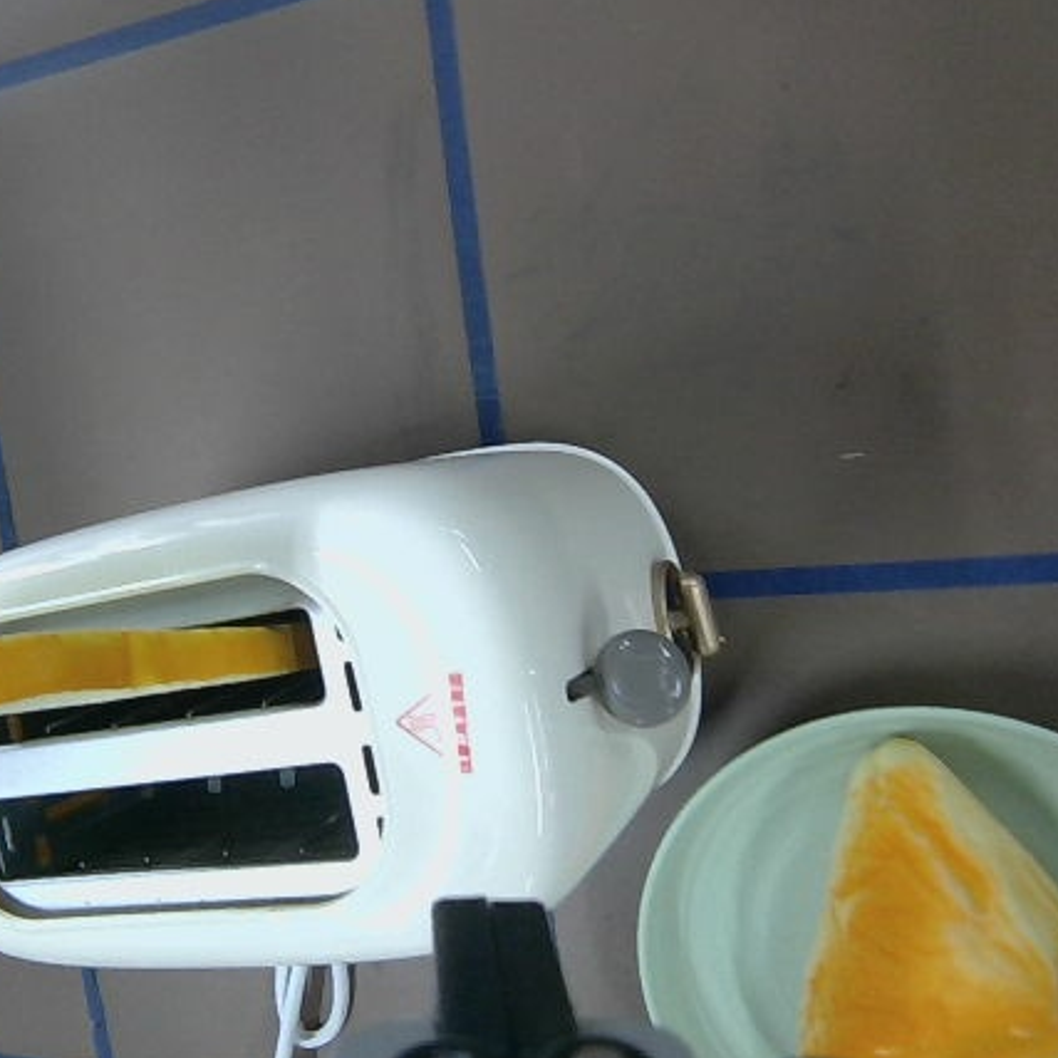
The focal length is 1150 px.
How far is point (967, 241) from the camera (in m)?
0.364
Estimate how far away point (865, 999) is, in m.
0.374
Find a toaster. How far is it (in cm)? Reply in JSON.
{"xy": [506, 623], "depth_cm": 27.4}
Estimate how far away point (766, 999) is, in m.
0.433
